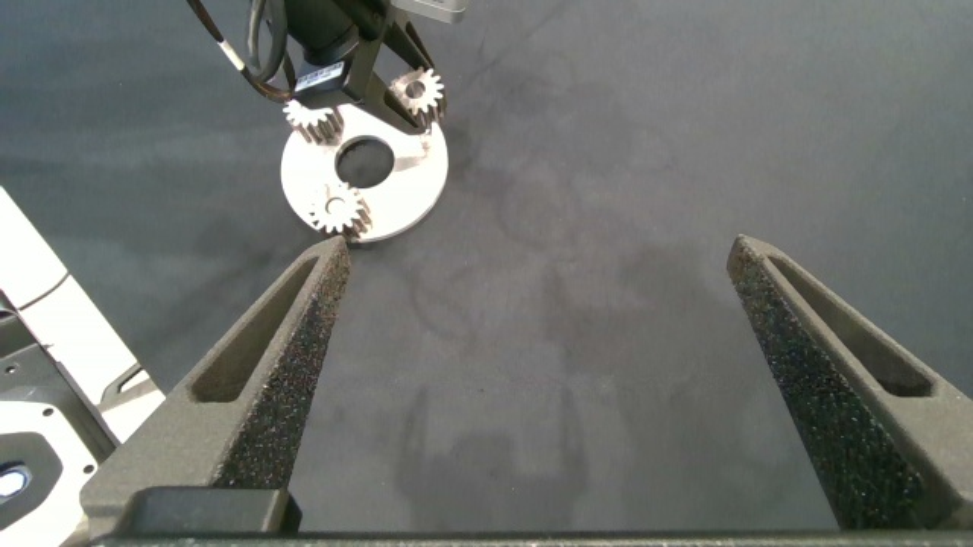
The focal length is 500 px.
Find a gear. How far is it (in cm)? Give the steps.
Position in the image: (320, 123)
Edge pixels: (286, 117), (341, 130)
Size in the image = √((341 - 286)² + (130 - 117)²) = 57 px
Real size ≈ 4.6 cm
Distance from the camera = focal length × real size / size in the image = 500 × 4.6 / 57 = 40.4 cm
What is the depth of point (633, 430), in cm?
35.4
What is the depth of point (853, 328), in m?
0.090
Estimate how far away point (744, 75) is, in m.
0.440
